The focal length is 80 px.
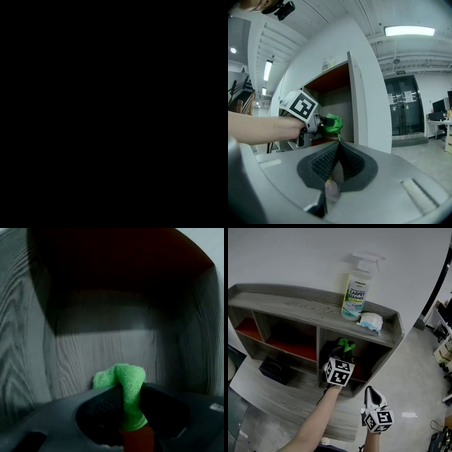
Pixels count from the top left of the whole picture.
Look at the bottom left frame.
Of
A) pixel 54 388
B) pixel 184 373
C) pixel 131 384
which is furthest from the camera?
pixel 184 373

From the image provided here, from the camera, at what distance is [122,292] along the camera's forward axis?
6.26 inches

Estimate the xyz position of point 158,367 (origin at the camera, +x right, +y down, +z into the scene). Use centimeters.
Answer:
(9.1, 5.5, 14.4)

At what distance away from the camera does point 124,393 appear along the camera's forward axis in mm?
84

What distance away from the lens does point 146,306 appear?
6.35 inches

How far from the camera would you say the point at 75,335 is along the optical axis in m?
0.14

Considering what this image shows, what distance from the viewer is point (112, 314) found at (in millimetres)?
149

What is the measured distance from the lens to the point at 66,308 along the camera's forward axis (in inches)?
5.51

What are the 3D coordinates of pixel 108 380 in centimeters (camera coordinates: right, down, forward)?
(-0.6, 5.3, 10.2)

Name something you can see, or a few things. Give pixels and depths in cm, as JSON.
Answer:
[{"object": "cloth", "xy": [121, 378], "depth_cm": 9.3}]

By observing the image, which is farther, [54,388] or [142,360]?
[142,360]

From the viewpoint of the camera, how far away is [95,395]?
63 mm

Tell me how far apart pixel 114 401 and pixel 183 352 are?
6.79 inches

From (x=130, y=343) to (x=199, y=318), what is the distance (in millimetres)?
138

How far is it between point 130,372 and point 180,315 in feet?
0.55

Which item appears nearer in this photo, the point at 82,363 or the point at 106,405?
the point at 106,405

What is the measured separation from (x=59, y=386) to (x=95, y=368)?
0.217 feet

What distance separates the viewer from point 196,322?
105 millimetres
